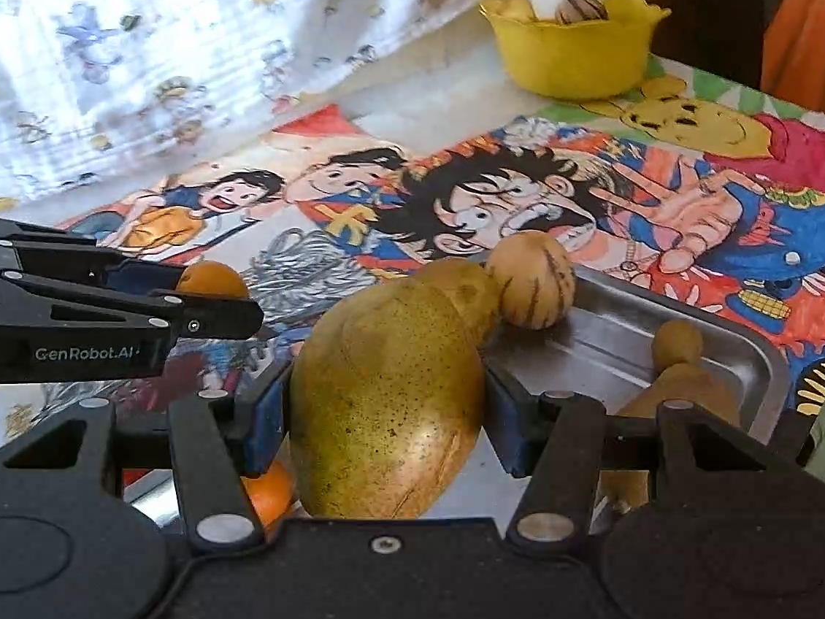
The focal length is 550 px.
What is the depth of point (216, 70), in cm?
45.2
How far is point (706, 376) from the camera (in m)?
0.17
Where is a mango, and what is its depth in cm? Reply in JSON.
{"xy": [388, 394], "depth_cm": 10.9}
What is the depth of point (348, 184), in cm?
46.8
